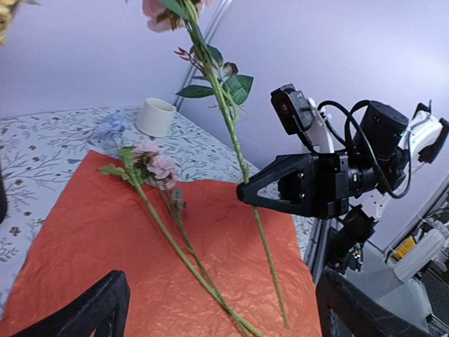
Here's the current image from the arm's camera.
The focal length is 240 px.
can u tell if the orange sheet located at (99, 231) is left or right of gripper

left

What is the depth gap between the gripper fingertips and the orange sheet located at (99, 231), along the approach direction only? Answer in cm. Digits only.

19.0

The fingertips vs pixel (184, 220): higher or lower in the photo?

lower

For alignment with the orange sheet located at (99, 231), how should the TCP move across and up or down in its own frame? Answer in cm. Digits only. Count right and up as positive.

[-19.2, -14.7]

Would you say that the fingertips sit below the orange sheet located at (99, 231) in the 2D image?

yes

